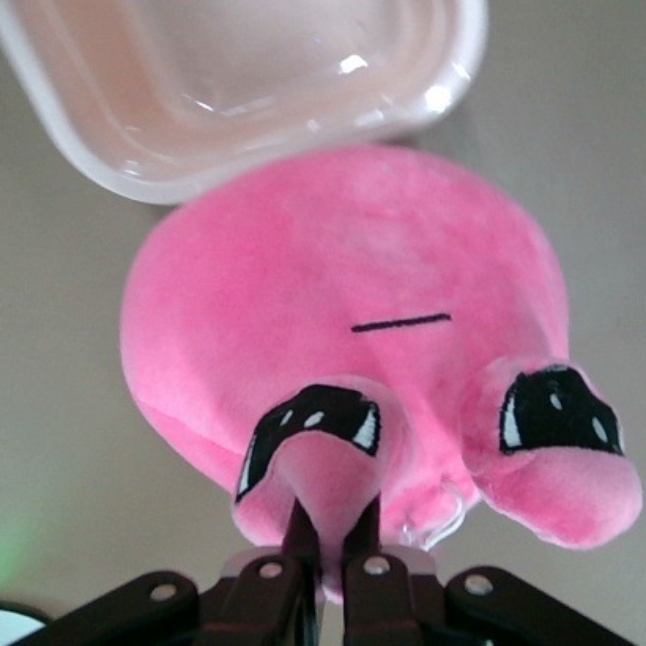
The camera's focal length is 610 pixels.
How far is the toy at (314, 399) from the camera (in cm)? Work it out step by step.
Physical size ≈ 15.5 cm
Edges: (178, 450), (567, 305)
Size in the image = √((567 − 178)² + (450 − 305)²) = 415 px
Depth = focal length × physical size ÷ size in the image = 610 × 15.5 ÷ 415 = 22.8 cm
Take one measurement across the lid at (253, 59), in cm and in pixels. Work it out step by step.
Physical size ≈ 23.7 cm
Edges: (10, 59), (478, 59)
Size in the image = 478 − 10 = 468 px
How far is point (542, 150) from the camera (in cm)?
47.3
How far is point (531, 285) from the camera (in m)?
0.23
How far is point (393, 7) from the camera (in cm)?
40.7
